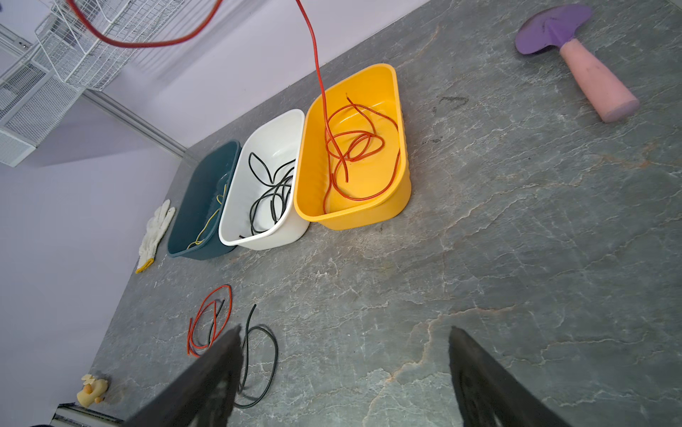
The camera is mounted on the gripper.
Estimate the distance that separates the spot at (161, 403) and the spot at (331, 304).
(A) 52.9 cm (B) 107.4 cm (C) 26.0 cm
(C) 26.0 cm
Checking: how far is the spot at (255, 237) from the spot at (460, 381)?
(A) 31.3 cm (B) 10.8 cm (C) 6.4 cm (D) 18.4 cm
(A) 31.3 cm
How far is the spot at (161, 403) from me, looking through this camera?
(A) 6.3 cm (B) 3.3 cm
(A) 6.3 cm
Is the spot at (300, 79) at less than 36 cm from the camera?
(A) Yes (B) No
(B) No
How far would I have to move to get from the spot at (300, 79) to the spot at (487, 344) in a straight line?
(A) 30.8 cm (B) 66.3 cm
(B) 66.3 cm
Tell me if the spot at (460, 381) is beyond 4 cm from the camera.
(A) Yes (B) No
(A) Yes
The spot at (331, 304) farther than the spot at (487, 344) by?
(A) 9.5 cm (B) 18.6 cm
(A) 9.5 cm
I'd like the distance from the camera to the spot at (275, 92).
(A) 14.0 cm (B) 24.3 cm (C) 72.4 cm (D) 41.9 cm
(C) 72.4 cm
